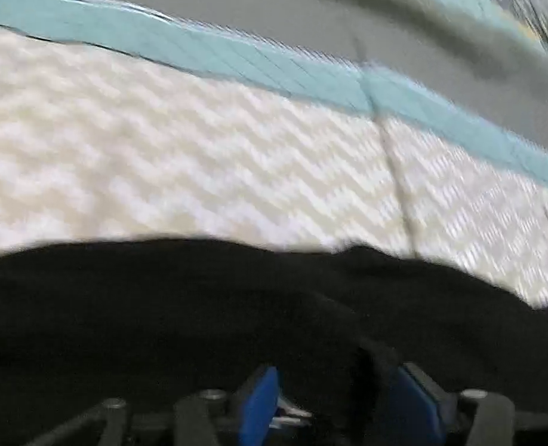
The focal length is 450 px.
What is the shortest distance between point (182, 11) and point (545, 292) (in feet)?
1.400

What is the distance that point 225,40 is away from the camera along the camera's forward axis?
0.392 metres

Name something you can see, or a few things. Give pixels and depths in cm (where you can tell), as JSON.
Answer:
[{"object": "black pants", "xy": [165, 326]}, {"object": "quilted bedspread", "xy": [123, 141], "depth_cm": 26.6}]

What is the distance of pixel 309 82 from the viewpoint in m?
0.397

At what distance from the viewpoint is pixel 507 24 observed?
0.603 metres

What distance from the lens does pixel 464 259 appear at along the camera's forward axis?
1.001ft

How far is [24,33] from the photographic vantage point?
296 millimetres

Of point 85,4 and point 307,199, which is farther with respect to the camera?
point 85,4

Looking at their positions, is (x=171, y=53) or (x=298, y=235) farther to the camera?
(x=171, y=53)

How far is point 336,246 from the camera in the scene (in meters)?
0.260

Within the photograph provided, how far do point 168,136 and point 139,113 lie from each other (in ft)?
0.092

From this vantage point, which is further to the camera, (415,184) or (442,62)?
(442,62)

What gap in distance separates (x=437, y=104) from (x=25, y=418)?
47.0 cm

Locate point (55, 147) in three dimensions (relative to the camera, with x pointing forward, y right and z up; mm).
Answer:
(242, -132, 47)

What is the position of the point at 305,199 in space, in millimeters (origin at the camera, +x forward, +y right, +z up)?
(295, 21, 16)

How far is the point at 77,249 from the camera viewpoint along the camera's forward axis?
0.624 ft

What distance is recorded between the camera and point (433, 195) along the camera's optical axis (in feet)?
1.120

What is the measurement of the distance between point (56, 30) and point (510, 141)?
51.6 cm
